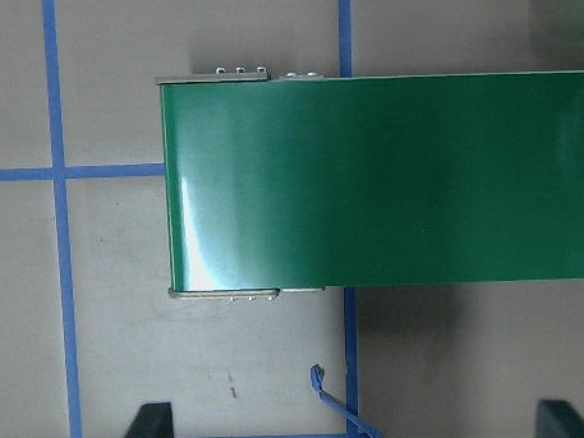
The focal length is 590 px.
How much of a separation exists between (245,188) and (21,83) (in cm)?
22.0

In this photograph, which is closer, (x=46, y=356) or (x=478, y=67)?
(x=478, y=67)

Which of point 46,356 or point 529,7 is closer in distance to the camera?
point 529,7

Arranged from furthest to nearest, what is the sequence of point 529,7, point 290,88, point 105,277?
point 105,277
point 529,7
point 290,88

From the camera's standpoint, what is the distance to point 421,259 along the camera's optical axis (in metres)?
0.422

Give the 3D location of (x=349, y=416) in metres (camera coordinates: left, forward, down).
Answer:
(-0.049, 0.513, 0.170)

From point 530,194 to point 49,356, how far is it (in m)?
0.415

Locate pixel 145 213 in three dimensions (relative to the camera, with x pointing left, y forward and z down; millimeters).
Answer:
(123, 500, -4)

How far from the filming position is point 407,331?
50.6cm

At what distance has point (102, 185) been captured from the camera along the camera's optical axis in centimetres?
49.7

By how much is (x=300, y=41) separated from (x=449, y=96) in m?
0.137

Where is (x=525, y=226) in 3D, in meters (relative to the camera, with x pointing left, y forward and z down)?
(-0.167, 0.417, 0.006)

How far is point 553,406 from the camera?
138 mm

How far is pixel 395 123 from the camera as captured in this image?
410 millimetres

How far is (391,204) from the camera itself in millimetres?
418

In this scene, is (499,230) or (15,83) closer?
(499,230)

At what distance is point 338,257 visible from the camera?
0.424 metres

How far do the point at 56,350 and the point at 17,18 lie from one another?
279mm

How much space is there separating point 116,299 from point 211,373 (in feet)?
0.337

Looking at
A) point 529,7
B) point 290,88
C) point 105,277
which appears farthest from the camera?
point 105,277

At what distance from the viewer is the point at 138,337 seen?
515mm

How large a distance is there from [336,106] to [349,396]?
0.255m

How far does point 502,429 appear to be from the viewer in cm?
51.6
